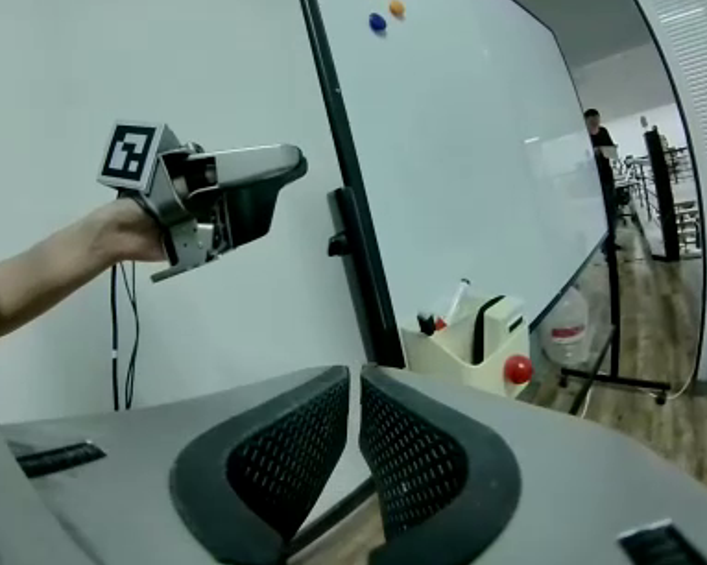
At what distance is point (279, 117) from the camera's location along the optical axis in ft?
2.49

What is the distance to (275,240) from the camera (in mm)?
777

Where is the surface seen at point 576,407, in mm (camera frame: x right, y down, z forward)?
(719, 442, 764)

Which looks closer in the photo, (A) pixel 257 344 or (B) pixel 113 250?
(B) pixel 113 250

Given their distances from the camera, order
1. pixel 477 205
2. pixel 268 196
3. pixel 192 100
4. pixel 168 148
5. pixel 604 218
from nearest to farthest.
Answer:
pixel 168 148
pixel 268 196
pixel 477 205
pixel 192 100
pixel 604 218

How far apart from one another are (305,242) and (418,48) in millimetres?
606

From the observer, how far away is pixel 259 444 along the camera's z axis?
72 mm

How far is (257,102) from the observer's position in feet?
2.35

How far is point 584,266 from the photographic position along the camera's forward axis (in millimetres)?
686

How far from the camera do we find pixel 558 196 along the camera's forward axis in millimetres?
580

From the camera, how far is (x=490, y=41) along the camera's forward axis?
1.395 ft

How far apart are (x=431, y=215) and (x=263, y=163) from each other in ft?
0.71

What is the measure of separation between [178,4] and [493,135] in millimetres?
1047

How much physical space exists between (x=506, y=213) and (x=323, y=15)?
1.376 feet

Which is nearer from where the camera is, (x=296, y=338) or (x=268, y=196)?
(x=268, y=196)

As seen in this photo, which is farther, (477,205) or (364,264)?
(477,205)

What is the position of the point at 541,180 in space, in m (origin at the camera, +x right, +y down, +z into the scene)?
(0.427, -0.214, 0.525)

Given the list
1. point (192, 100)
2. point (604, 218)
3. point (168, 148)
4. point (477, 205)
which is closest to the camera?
point (168, 148)

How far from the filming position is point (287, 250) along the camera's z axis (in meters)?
0.80

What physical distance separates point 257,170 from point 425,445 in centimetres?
23.4

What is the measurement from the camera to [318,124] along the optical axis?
83.3 cm

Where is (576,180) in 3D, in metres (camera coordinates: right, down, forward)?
(0.679, -0.279, 0.666)

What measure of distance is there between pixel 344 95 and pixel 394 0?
22.8cm
